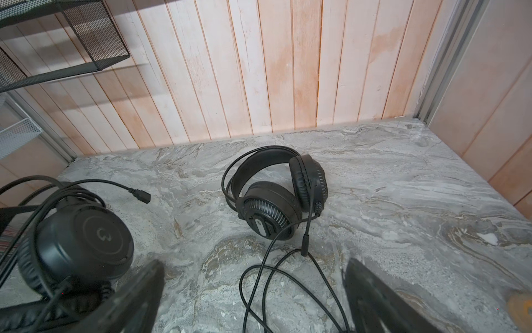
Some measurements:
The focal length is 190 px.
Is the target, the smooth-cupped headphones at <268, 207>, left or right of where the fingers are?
right
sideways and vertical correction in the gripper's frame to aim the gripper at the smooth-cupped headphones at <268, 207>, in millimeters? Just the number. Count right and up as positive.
(26, -93)
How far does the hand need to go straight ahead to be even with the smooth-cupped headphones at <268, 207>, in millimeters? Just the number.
158
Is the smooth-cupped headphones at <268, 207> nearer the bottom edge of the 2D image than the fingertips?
no
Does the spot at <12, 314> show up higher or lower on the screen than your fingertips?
lower
